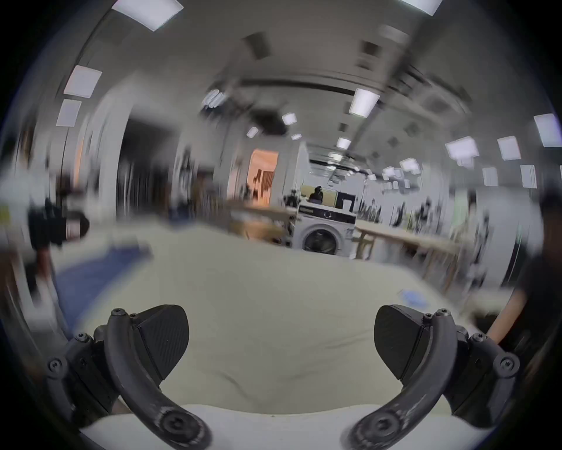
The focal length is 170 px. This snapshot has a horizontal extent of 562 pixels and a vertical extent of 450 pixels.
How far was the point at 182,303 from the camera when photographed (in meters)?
0.494

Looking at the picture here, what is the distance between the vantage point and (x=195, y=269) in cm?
76.4

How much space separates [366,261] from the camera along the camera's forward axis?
89.7 cm

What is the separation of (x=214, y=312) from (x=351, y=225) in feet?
4.649

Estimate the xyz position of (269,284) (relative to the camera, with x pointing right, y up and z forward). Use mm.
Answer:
(-48, -254, 679)

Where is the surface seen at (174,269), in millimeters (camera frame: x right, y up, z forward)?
(-561, -231, 744)

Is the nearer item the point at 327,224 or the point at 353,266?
the point at 353,266

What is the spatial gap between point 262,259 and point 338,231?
3.031 feet

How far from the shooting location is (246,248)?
1130 mm

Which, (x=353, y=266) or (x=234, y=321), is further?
(x=353, y=266)

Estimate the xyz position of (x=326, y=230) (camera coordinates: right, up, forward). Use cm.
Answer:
(45.0, -5.4, 160.7)

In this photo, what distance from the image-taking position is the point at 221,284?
0.654 metres

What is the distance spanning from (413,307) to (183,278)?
0.966 m

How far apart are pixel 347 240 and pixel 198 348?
153.4 cm

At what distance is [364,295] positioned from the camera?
0.563 meters

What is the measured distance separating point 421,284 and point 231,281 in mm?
884

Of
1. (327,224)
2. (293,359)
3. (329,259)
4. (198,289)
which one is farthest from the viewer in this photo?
(327,224)

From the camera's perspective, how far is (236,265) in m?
0.864

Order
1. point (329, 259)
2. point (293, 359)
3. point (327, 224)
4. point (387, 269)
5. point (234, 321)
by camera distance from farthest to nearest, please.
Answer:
point (327, 224), point (329, 259), point (387, 269), point (234, 321), point (293, 359)

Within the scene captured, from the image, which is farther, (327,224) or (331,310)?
(327,224)

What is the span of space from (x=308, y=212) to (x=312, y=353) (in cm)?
134.7

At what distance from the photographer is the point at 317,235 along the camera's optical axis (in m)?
1.641

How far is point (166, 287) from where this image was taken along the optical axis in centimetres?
57.2
